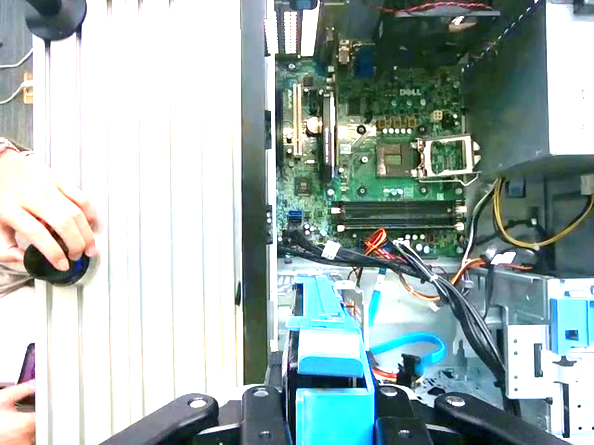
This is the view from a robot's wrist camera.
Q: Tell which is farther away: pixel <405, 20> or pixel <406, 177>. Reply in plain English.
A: Pixel <406, 177> is farther.
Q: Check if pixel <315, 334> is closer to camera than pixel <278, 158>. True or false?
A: True.
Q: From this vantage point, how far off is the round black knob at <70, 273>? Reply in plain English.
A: Roughly 42.6 cm.
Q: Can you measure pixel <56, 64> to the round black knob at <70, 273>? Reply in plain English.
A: roughly 26.8 cm
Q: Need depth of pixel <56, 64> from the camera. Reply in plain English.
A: It's roughly 46.5 cm from the lens.
